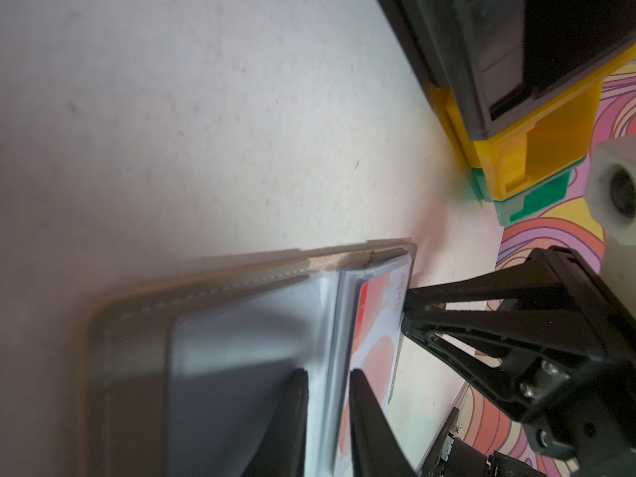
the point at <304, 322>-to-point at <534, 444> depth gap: 0.042 m.
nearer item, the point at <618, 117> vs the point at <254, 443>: The point at <254, 443>.
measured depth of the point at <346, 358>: 0.111 m.
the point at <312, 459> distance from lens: 0.112 m.
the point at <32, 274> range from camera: 0.044 m.
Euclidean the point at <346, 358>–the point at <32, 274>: 0.097 m.
